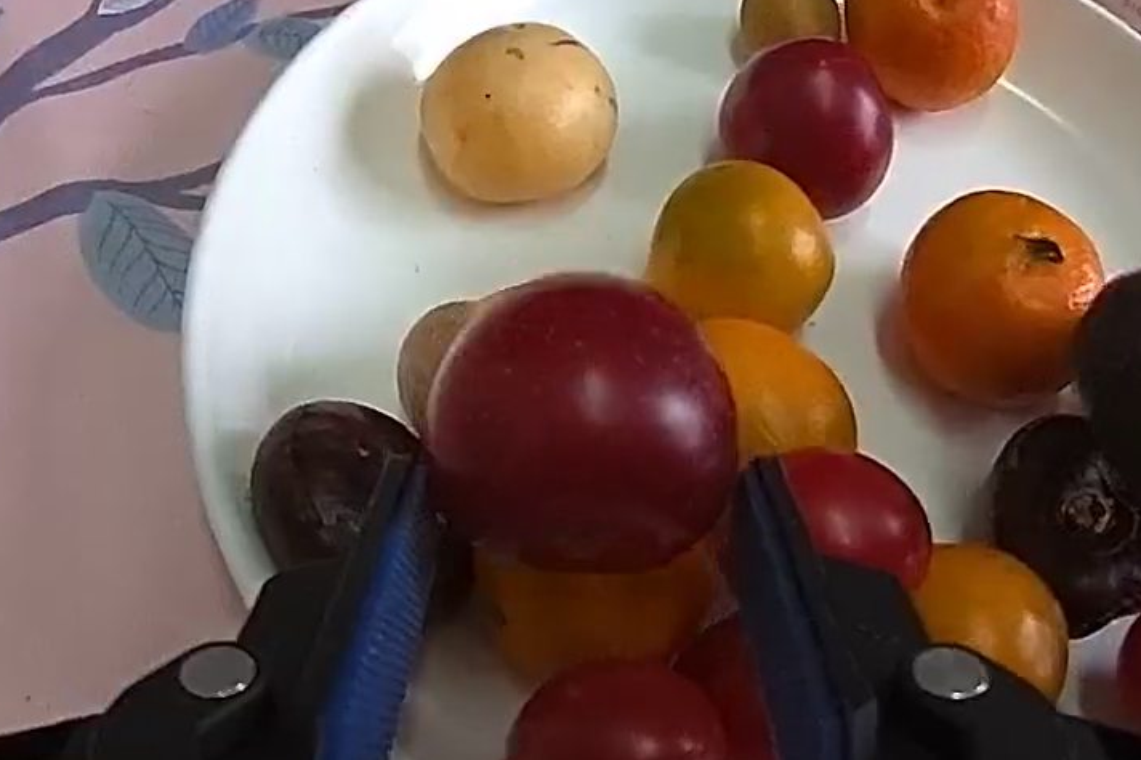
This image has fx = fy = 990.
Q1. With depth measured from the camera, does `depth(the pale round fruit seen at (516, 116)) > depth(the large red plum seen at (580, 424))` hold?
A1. yes

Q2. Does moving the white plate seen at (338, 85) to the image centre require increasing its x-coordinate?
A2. yes

